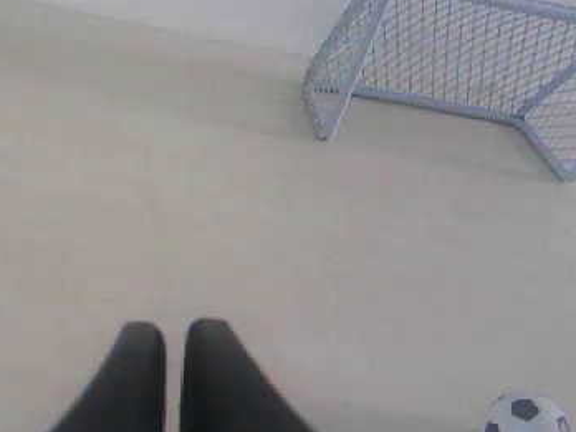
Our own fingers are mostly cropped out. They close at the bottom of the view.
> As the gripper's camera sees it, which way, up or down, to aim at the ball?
down
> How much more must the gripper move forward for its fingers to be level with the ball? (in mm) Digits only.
187
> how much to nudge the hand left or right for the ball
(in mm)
right 145
